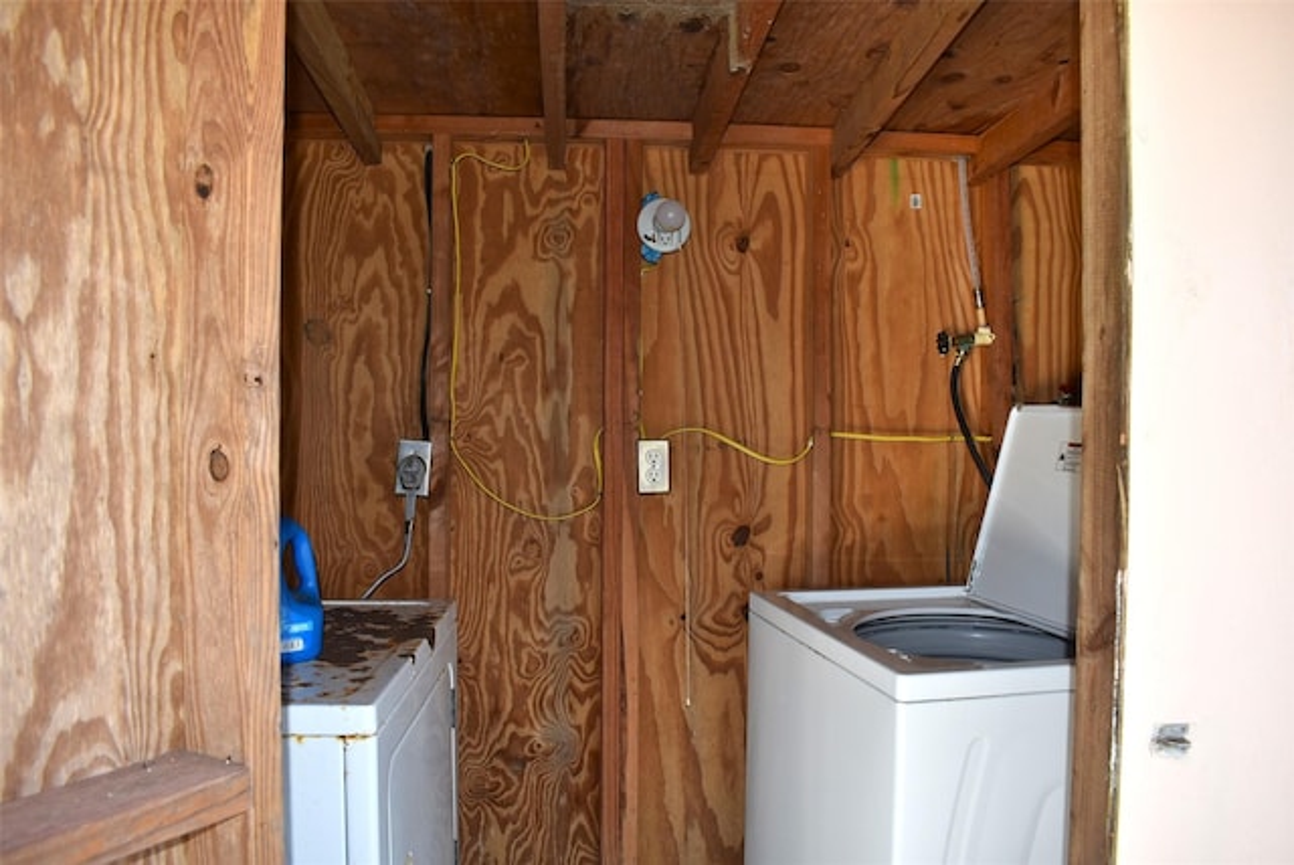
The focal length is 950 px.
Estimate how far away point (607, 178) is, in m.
2.412
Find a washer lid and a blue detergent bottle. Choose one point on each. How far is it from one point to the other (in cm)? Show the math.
Washer lid: pixel (1034, 520), depth: about 203.1 cm
Blue detergent bottle: pixel (298, 597), depth: about 170.2 cm
Offset across the image: about 146.4 cm
Depth offset = 203.1 - 170.2 = 32.9 cm
Distance = sqrt(offset across the image^2 + depth offset^2) = sqrt(146.4^2 + 32.9^2) = 150.1 cm
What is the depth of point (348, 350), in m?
2.395
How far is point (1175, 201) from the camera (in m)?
1.167
